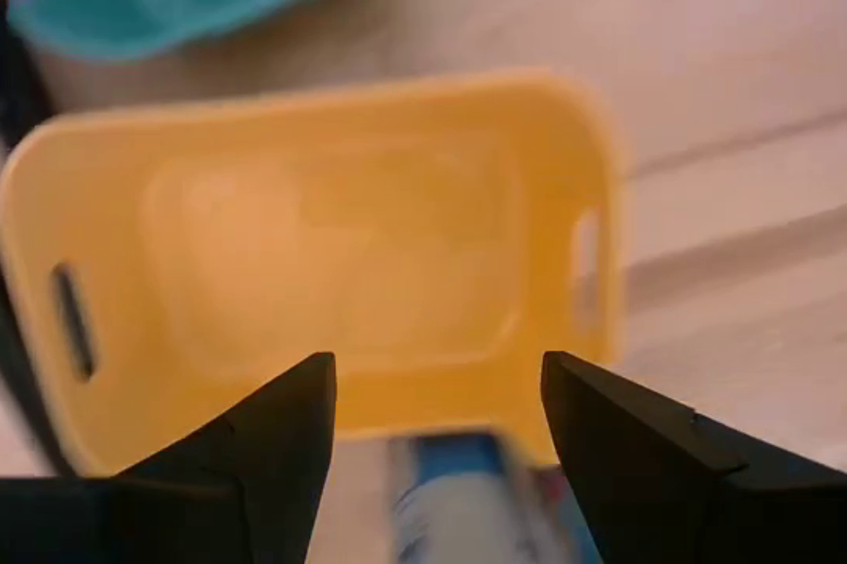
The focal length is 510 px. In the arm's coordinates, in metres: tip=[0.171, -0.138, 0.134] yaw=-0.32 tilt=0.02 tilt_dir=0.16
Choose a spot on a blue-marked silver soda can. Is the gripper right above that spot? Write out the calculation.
Blue-marked silver soda can: pixel (468, 494)
Spot straight below the gripper: (407, 226)
Error right in the picture ≈ 0.022 m
Error up in the picture ≈ -0.092 m
Picture right, in the arm's axes = (cos(yaw), sin(yaw)) = (cos(-0.32), sin(-0.32)) = (0.949, -0.315)
Picture up, in the arm's axes = (-sin(yaw), cos(yaw)) = (0.315, 0.949)
Move = error right · picture right + error up · picture up = 0.022 · (0.949, -0.315) + (-0.092) · (0.315, 0.949) = (-0.008, -0.094) m
Target = tip + move = (0.171, -0.138) + (-0.008, -0.094) = (0.163, -0.232) m
Length of the move = √((-0.008)² + (-0.094)²) = 0.094 m
Lined up (within 0.02 m)? 0.094 ≥ 0.02, so no
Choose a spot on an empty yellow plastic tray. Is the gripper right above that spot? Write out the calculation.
Empty yellow plastic tray: pixel (325, 253)
Spot straight below the gripper: (407, 226)
Error right in the picture ≈ -0.040 m
Error up in the picture ≈ -0.013 m
Picture right, in the arm's axes = (cos(yaw), sin(yaw)) = (cos(-0.32), sin(-0.32)) = (0.949, -0.315)
Picture up, in the arm's axes = (-sin(yaw), cos(yaw)) = (0.315, 0.949)
Move = error right · picture right + error up · picture up = -0.040 · (0.949, -0.315) + (-0.013) · (0.315, 0.949) = (-0.042, 0.000) m
Target = tip + move = (0.171, -0.138) + (-0.042, 0.000) = (0.129, -0.138) m
Length of the move = √((-0.042)² + 0.000²) = 0.042 m
Lined up (within 0.02 m)? 0.042 ≥ 0.02, so no
